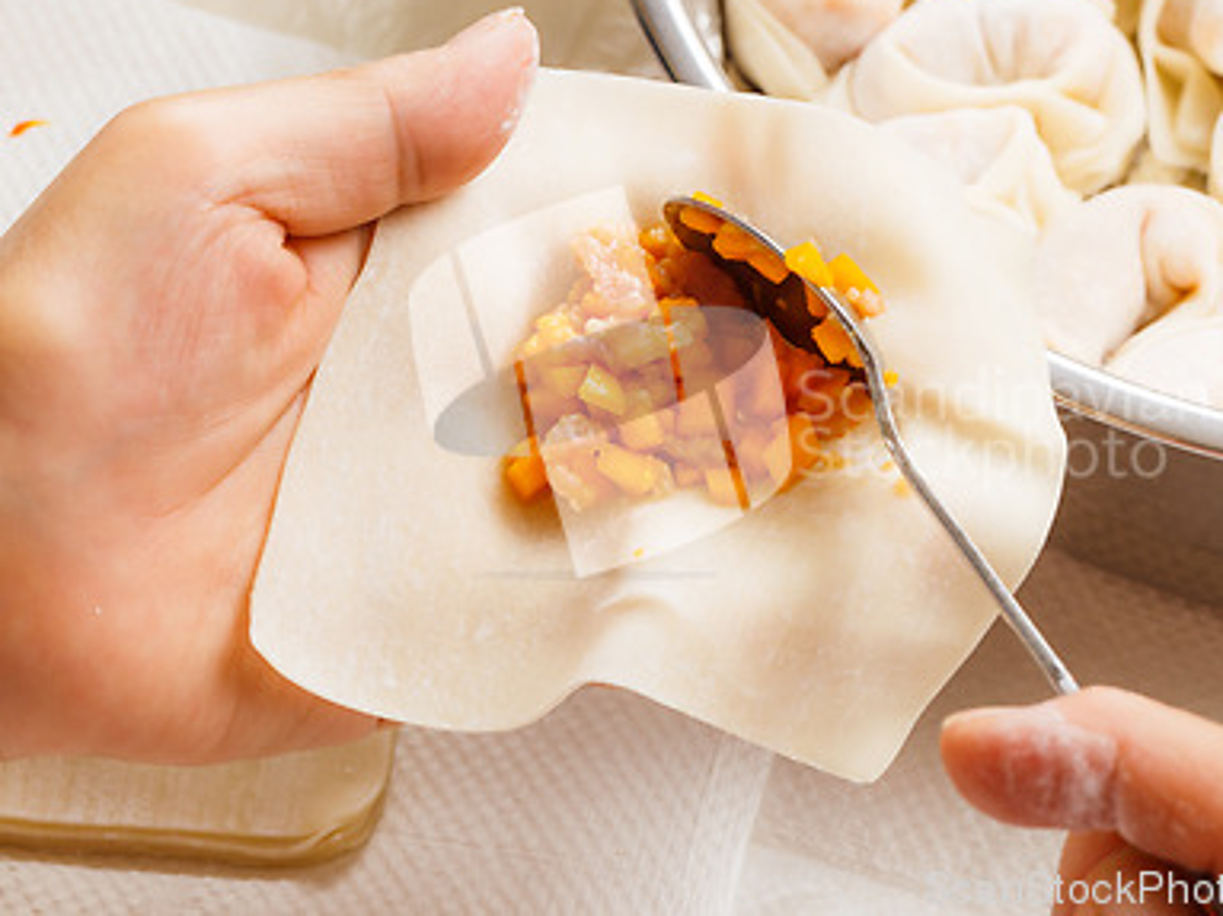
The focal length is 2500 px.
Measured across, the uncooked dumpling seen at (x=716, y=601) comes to 132 millimetres.
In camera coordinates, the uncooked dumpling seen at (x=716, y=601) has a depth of 413 millimetres.
